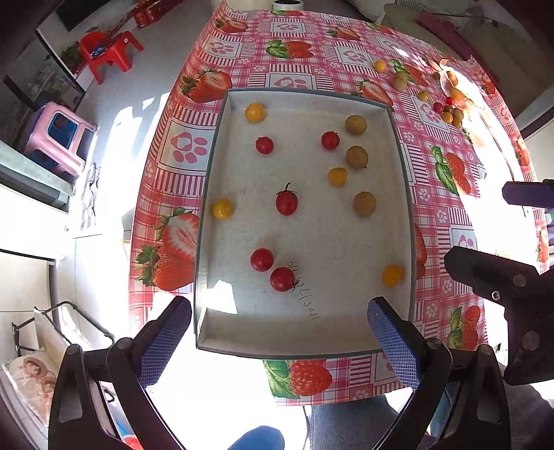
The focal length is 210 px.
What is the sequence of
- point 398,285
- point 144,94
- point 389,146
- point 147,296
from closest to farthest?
point 147,296 → point 398,285 → point 389,146 → point 144,94

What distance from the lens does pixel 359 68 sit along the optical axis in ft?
0.895

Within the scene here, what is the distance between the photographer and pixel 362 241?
21.6 cm

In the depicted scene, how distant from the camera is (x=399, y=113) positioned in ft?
0.843

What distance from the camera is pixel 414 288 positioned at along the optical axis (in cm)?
17.7

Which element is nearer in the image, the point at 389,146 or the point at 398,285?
the point at 398,285

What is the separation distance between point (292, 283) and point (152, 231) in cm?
14.9

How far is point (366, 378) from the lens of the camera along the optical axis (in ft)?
0.623

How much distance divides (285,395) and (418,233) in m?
0.243

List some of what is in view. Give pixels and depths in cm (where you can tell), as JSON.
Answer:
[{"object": "shallow white tray", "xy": [311, 332], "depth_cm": 19.8}, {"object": "red chair", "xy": [107, 48]}, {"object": "pink stool", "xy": [59, 138]}]

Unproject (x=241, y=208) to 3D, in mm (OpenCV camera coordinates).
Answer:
(-39, -29, 219)

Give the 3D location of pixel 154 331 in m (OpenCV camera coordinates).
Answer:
(-0.053, 0.040, 0.072)

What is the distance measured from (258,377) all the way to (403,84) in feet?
1.569

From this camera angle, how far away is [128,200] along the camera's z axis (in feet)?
2.625

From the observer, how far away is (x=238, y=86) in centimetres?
25.6

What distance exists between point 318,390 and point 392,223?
0.675 ft

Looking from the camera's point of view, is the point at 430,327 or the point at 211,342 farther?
the point at 430,327

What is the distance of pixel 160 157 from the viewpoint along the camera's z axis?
19.9 cm
